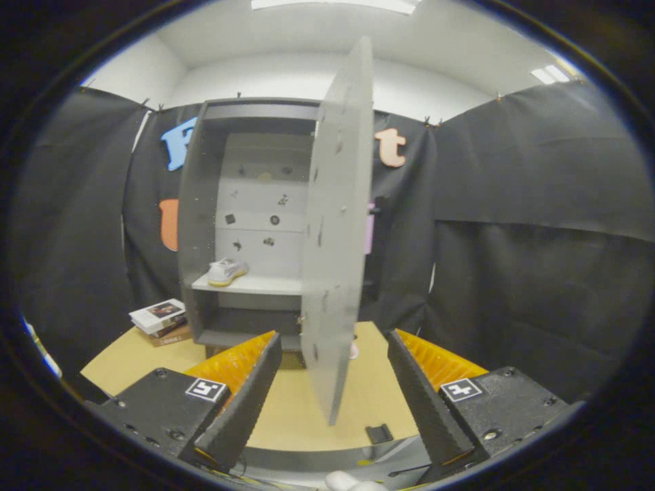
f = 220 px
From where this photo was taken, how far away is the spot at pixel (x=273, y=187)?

About 31.0 cm

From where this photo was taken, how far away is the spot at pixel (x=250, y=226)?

About 30.8 cm

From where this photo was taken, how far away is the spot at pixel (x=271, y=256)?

About 31.6 cm

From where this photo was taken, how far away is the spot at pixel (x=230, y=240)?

About 30.5 cm

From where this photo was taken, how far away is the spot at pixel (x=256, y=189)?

About 30.6 cm

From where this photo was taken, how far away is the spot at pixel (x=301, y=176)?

About 31.5 cm

